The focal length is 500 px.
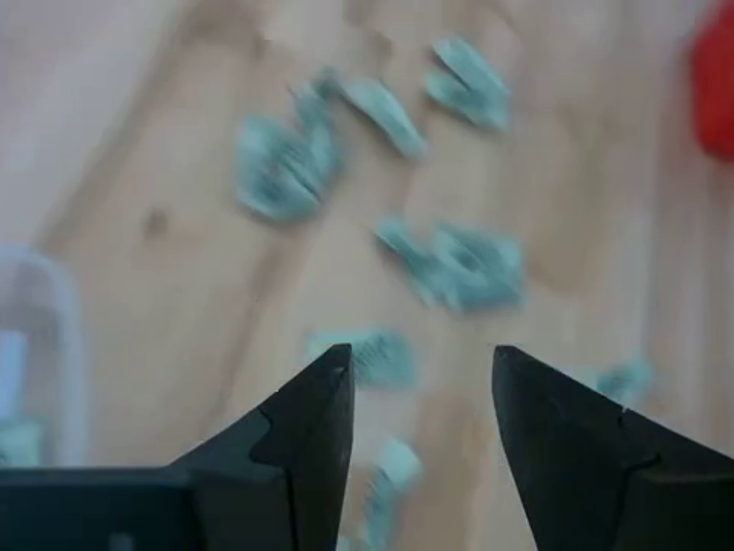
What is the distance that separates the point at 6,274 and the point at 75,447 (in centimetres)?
9.5

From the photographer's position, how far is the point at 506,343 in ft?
0.968

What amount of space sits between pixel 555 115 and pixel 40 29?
0.349 meters

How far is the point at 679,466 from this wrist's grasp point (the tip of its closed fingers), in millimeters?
57

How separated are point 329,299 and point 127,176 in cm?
13.4

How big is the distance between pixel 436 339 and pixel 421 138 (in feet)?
0.454

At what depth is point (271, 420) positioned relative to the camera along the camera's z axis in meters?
0.071

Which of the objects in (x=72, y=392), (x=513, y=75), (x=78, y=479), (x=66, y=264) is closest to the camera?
(x=78, y=479)

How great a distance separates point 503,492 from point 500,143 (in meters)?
0.228

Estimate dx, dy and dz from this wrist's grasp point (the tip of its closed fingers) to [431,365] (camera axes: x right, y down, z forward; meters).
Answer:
(0.024, 0.031, 0.172)

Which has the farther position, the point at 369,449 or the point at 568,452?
the point at 369,449

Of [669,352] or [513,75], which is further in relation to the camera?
[513,75]

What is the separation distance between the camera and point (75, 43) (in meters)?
0.307

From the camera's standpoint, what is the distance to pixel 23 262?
0.255 metres

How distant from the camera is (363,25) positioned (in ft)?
1.186

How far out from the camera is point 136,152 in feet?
0.952

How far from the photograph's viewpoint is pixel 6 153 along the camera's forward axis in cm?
27.4

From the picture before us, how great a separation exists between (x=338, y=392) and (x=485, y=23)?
0.389 meters

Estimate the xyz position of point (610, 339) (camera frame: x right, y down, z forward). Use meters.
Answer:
(0.156, 0.041, 0.311)

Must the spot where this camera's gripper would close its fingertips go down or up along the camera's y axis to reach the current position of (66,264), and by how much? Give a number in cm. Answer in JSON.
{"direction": "up", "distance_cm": 2.6}

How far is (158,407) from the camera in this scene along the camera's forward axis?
24.4 centimetres

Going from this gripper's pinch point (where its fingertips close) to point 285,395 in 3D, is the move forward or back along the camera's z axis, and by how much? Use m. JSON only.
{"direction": "back", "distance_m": 0.029}

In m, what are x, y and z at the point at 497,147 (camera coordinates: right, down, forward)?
(0.092, -0.090, 0.348)

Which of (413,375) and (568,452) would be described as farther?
(413,375)

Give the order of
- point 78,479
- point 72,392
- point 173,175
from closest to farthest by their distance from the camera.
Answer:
point 78,479 < point 72,392 < point 173,175

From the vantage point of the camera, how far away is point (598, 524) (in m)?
0.064

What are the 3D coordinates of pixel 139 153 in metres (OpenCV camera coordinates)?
(-0.132, -0.071, 0.290)
